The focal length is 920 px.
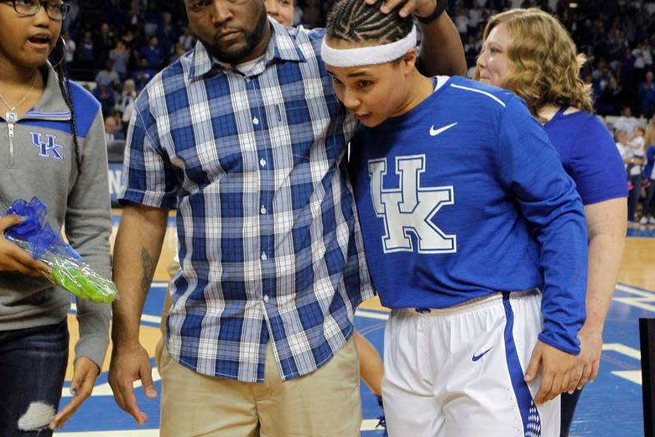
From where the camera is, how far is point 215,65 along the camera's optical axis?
6.80 feet

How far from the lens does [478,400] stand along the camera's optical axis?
1.97 metres

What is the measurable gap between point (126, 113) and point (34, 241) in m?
12.8

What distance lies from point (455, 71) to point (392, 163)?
341 millimetres

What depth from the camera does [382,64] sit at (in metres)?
1.96

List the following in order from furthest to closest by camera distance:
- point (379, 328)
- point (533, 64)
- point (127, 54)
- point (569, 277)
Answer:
point (127, 54), point (379, 328), point (533, 64), point (569, 277)

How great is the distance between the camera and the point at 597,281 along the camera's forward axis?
225cm

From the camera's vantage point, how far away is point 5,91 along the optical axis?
2060 mm

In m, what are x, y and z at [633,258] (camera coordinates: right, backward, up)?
(3.53, -10.65, -0.46)

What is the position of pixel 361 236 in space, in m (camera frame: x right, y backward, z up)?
(0.08, -2.19, -0.04)

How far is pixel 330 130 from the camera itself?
2120 millimetres

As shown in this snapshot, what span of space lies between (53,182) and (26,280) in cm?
23

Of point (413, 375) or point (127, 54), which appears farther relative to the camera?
point (127, 54)

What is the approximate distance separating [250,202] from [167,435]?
0.58 metres

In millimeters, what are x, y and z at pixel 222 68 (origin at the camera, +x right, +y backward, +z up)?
(-238, -2082, 340)

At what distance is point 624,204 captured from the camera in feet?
7.61

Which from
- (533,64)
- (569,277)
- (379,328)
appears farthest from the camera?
(379,328)

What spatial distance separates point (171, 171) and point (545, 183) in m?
0.85

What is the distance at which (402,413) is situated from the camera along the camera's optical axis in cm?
211

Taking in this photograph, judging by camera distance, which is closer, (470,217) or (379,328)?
(470,217)

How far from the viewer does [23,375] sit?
201 cm

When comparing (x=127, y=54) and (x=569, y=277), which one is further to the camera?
(x=127, y=54)

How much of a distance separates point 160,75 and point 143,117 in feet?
0.34
